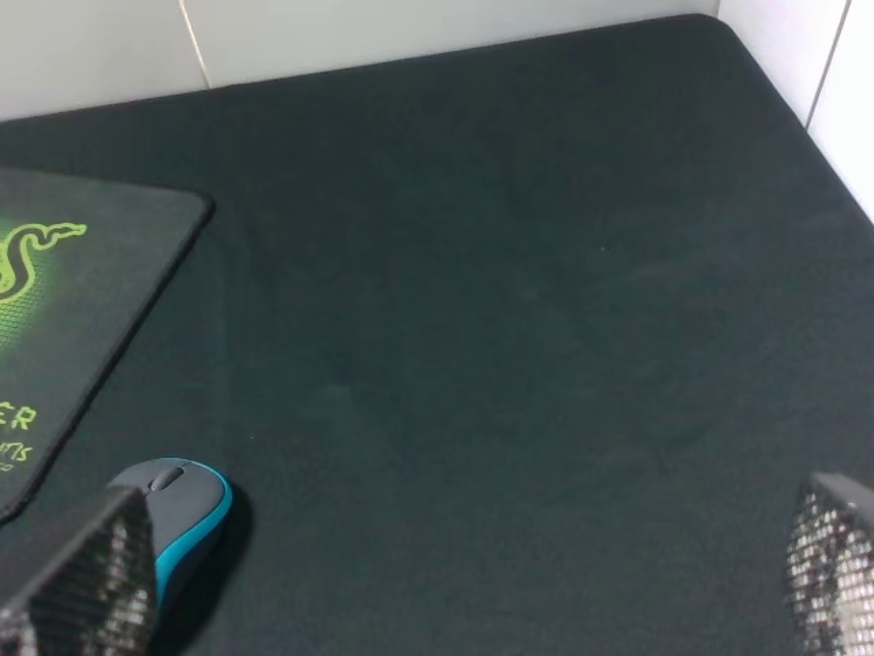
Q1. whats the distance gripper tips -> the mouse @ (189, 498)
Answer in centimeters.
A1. Distance is 28.8 cm.

